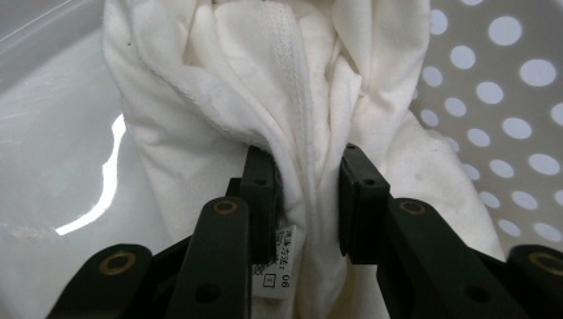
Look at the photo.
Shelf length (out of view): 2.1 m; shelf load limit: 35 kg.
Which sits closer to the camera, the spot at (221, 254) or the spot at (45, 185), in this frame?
spot at (221, 254)
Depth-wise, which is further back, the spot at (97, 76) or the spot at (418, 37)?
spot at (97, 76)
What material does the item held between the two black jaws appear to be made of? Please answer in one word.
Fabric
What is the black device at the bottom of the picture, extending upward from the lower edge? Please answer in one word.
Gripper
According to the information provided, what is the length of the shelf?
The length of the shelf is 2.1 m.
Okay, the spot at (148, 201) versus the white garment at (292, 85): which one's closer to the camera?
white garment at (292, 85)
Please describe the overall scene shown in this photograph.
A black gripper is closed around a bunched piece of white cloth that has a small printed label. A smooth, pale, glossy surface lies to the left, and a grey surface with a pattern of light round spots lies to the right.
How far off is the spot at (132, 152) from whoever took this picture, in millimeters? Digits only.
139
